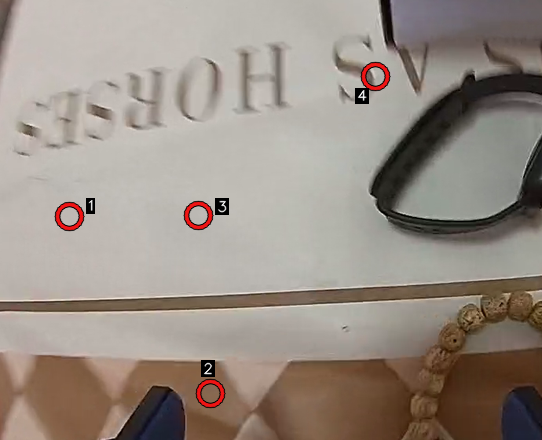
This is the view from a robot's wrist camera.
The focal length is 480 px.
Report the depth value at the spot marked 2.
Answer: about 6.8 inches
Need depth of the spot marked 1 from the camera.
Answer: about 8.1 inches
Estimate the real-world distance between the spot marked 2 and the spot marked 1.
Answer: about 4.0 inches
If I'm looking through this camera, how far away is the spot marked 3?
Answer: about 7.4 inches
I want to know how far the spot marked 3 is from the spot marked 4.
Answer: about 3.4 inches
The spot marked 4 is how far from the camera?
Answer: about 7.0 inches
